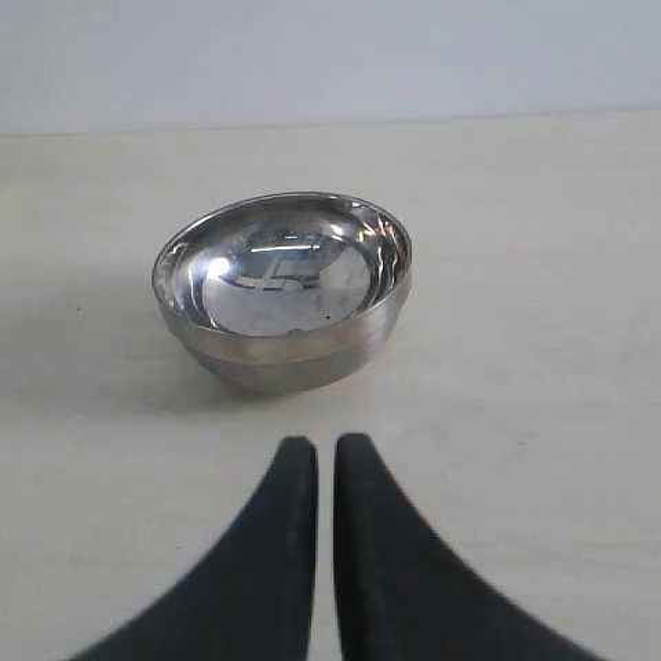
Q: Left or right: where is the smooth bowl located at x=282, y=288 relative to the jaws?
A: left
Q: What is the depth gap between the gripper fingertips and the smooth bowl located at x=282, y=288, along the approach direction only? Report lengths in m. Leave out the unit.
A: 0.273
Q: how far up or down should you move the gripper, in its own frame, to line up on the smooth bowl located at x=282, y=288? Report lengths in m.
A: down 0.059
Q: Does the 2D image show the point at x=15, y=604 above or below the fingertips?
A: below
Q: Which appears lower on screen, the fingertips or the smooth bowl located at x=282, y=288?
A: the fingertips
